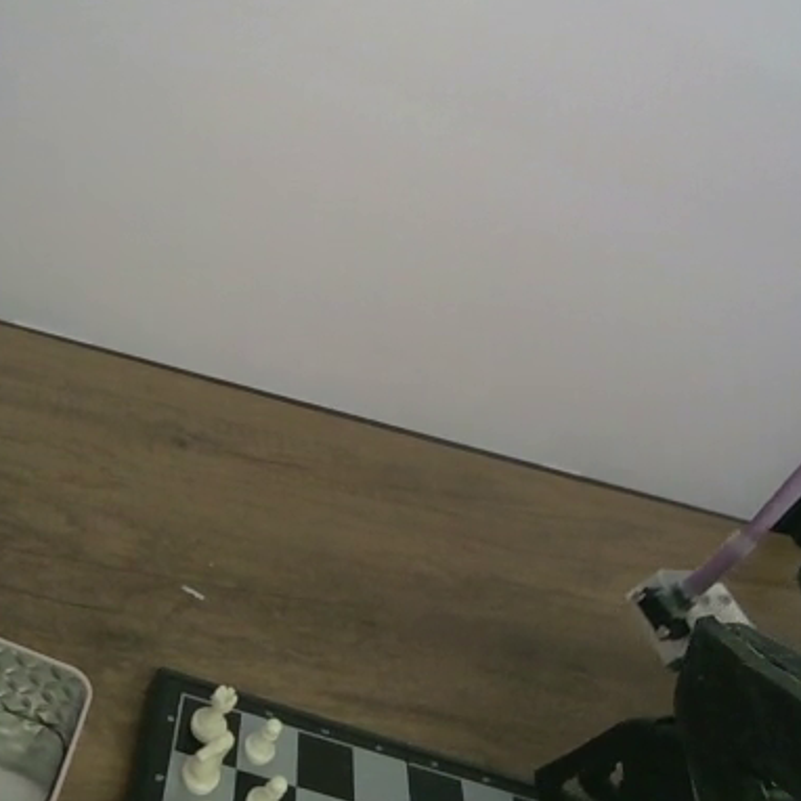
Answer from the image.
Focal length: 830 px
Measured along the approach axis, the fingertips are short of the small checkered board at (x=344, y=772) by 22 centimeters.
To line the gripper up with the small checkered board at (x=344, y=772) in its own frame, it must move 29 centimeters down.
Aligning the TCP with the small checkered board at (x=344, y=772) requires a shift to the right.
